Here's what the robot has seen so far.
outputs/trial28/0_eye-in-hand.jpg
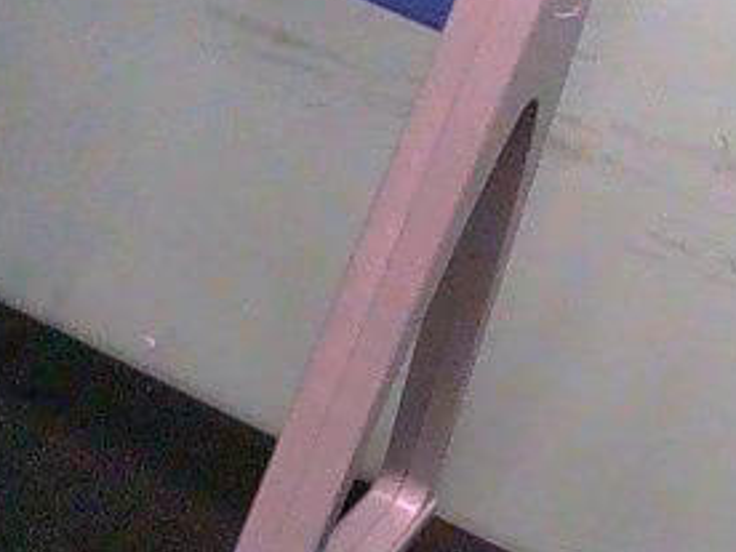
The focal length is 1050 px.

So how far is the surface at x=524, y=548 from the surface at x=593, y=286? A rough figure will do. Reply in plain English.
Measured in 3D, the distance from the surface at x=524, y=548 to the surface at x=593, y=286 is 0.12 m.

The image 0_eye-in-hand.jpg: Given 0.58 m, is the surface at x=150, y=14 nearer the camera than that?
Yes

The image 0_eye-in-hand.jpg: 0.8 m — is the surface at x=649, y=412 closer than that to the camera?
Yes

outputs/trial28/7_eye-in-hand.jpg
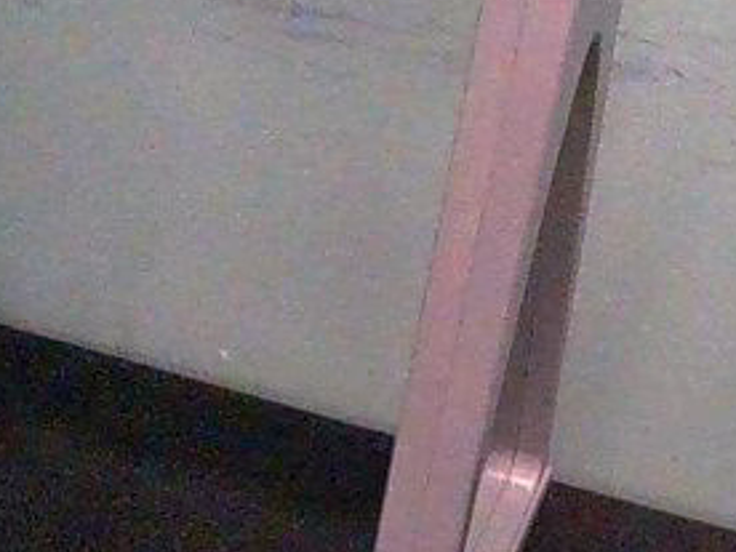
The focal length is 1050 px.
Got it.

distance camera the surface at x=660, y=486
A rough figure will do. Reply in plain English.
The picture puts the surface at x=660, y=486 at a depth of 0.41 m.

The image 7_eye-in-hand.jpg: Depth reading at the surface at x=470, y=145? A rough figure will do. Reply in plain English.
The distance between the lens and the surface at x=470, y=145 is 0.24 m.

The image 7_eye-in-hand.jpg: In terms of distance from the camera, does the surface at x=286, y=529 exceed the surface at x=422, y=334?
Yes

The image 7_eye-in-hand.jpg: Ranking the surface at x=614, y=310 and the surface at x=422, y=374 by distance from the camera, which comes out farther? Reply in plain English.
From the camera's viewpoint, the farther of the surface at x=614, y=310 and the surface at x=422, y=374 is the surface at x=614, y=310.

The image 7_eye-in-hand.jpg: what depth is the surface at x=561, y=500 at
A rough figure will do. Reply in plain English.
Looking through the camera, the surface at x=561, y=500 is about 0.40 m away.

